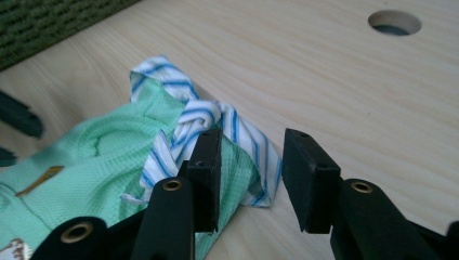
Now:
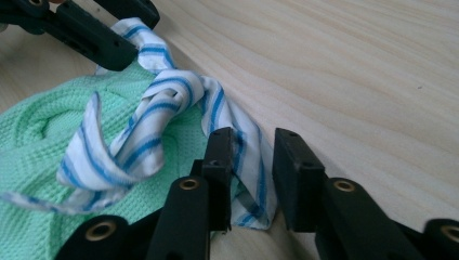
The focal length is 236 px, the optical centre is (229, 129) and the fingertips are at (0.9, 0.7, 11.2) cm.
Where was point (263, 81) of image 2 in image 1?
[264, 109]
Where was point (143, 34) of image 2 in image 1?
[169, 70]
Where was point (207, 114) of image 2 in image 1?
[226, 131]
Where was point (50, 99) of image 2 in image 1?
[102, 122]
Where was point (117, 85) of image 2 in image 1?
[153, 111]
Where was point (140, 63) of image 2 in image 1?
[170, 93]
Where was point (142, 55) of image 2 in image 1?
[172, 88]
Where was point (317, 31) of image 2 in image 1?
[300, 75]
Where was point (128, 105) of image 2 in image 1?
[165, 127]
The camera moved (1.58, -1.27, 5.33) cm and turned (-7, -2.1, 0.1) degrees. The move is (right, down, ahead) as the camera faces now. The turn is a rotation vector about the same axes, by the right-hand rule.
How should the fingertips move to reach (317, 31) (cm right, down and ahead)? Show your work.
In image 1: (300, 75)
Lens distortion: small, but the point shifts too little to triangulate reliably
Depth ≈ 15.3 cm
Right of the camera = (x - centre x) * depth / focal length = (317 - 229) * 15.3 / 236 = 5.7 cm
Down from the camera = (y - centre y) * depth / focal length = (31 - 129) * 15.3 / 236 = -6.4 cm
Offset = (right, down, depth) - fingertips = (5.7, -6.4, 15.3) - (0.9, 0.7, 11.2) = (4.8, -7.1, 4.1) cm
Between the fingers? no
